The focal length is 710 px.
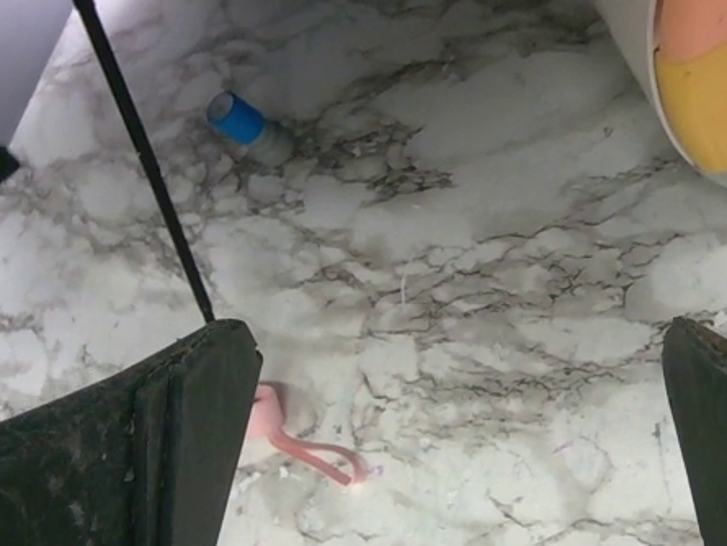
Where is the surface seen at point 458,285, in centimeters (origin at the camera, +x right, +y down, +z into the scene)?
(5.9, 0.7, 43.2)

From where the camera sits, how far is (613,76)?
41.7 centimetres

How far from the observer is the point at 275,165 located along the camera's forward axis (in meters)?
0.560

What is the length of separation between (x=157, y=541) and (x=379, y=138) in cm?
42.1

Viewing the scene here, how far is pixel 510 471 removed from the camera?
0.376m

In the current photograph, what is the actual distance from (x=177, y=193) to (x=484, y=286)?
0.306 m

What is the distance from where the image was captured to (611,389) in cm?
35.8

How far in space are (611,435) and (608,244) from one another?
4.15 inches

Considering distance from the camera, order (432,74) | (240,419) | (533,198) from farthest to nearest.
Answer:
1. (432,74)
2. (533,198)
3. (240,419)

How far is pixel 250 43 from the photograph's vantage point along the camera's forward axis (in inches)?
24.84

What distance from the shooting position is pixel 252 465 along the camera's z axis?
477 mm

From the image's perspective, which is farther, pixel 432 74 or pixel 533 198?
pixel 432 74

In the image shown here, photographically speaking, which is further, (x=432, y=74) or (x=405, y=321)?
(x=432, y=74)

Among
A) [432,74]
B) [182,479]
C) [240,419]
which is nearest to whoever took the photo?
[182,479]

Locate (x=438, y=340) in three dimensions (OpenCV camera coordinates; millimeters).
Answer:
(46, 41, 427)

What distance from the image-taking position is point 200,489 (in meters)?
0.127

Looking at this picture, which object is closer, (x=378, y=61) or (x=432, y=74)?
(x=432, y=74)

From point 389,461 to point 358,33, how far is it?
32.9 centimetres

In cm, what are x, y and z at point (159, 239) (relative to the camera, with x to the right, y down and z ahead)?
(-16.2, -2.8, 60.7)

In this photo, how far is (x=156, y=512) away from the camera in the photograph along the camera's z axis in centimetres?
11.2

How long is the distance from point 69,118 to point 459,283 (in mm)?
498

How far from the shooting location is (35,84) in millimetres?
871

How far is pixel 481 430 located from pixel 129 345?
1.013ft
